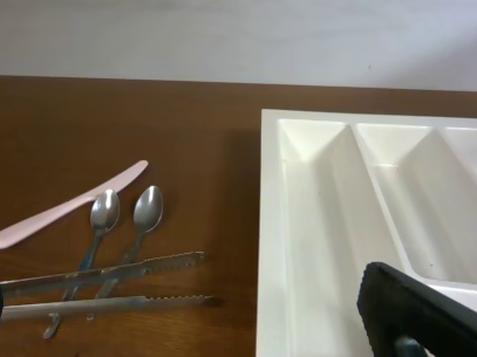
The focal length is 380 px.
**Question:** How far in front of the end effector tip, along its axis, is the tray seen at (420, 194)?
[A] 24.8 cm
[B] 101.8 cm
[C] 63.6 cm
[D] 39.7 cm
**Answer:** A

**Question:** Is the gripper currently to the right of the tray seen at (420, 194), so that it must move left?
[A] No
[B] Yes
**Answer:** A

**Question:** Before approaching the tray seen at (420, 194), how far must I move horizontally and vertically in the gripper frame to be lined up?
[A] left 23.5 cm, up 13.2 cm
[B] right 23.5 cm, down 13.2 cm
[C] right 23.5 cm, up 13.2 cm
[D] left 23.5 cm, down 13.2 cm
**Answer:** B

